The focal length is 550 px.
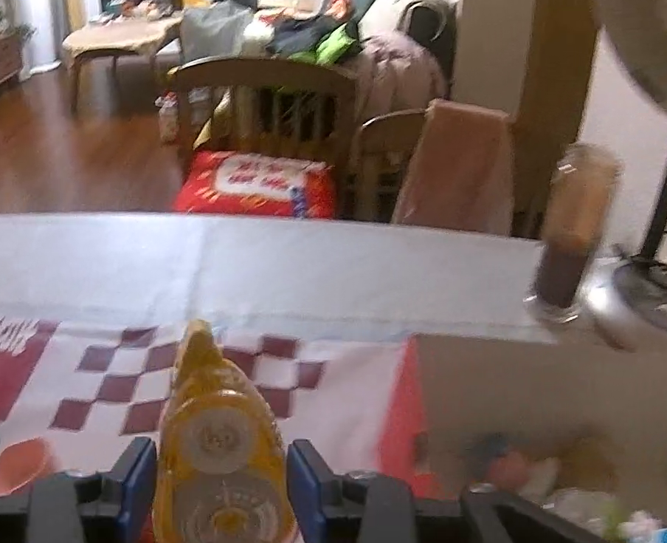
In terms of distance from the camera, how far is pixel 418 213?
1027 mm

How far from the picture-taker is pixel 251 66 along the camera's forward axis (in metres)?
1.256

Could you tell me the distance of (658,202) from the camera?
21.49 inches

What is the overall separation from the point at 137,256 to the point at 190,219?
0.098 m

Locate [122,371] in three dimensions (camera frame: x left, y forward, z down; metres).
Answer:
(0.176, 0.431, 0.083)

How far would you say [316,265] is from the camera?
23.14 inches

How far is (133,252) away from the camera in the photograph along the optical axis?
57.8 cm

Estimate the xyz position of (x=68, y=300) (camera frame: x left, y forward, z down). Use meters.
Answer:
(0.262, 0.502, 0.026)

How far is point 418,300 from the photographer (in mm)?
553

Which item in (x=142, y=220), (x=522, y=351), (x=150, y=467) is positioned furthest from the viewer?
(x=142, y=220)

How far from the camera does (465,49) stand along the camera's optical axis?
75.76 inches

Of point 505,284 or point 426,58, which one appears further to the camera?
point 426,58

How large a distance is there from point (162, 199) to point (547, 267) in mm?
1950

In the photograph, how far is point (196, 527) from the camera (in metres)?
0.122

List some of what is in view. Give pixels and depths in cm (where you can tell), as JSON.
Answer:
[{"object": "yellow tape dispenser", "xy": [221, 452], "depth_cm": 12.9}, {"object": "glass jar", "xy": [575, 230]}, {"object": "pink bowl", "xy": [21, 460], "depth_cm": 29.0}, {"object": "red box", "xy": [567, 400], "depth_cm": 36.4}]

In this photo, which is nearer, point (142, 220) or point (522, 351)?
point (522, 351)

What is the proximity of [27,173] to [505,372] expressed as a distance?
2.683 meters
